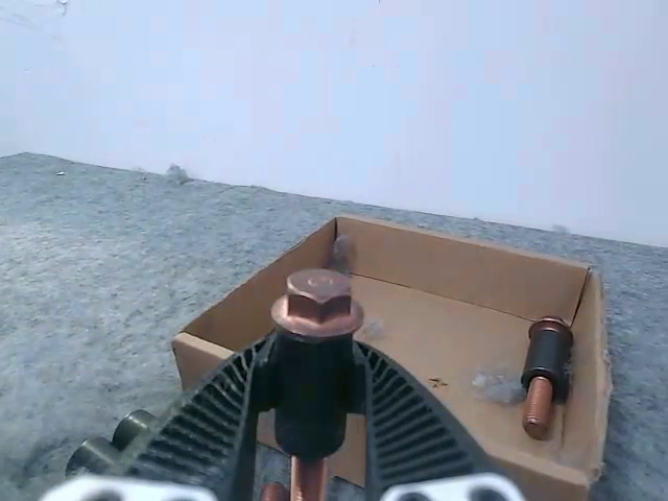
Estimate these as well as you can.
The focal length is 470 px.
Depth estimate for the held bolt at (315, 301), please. About 11 cm.
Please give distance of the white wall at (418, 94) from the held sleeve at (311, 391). About 33 cm.
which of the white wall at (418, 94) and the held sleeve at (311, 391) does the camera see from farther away The white wall.
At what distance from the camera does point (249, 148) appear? About 48 cm.
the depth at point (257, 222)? About 41 cm.
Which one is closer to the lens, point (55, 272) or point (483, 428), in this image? Point (483, 428).
